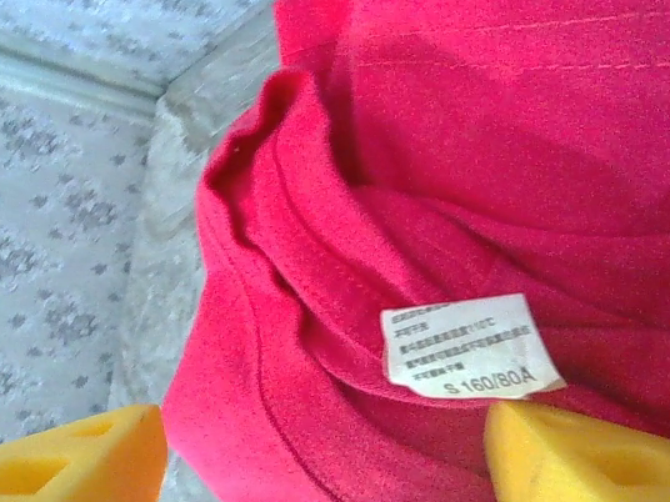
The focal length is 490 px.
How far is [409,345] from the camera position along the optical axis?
94mm

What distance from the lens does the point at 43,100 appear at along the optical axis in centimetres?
45.7

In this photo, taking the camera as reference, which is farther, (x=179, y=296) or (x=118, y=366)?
(x=118, y=366)

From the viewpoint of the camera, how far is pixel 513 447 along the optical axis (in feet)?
0.28

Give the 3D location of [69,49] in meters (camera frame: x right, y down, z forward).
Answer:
(-0.240, -0.183, 0.427)

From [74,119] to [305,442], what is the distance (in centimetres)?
47.6

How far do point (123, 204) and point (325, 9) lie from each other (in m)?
0.43

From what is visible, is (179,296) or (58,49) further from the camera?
(58,49)

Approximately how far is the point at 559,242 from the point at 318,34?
87 millimetres

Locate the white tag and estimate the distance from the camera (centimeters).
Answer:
(470, 346), 8.9 centimeters

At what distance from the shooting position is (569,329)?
0.300ft

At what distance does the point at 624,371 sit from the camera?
0.286 feet

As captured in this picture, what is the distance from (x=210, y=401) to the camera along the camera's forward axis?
13.5 cm

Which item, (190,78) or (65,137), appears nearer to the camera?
(190,78)

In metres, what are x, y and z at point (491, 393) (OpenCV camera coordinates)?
(0.028, 0.026, 0.088)

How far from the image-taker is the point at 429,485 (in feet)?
0.33

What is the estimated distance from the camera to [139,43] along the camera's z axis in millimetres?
395

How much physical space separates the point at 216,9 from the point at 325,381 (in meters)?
0.30
